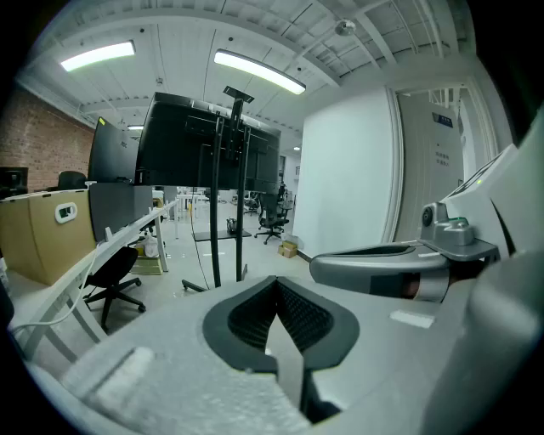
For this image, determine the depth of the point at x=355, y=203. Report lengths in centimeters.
Approx. 129.0 cm.
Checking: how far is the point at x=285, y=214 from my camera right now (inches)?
Approx. 103.8 in.
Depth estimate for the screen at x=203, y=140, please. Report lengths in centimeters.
Approx. 75.6 cm.
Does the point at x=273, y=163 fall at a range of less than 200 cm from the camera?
Yes.
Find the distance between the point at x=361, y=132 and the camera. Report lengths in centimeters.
Approx. 115.3 cm.
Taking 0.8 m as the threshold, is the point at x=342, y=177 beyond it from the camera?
Yes.
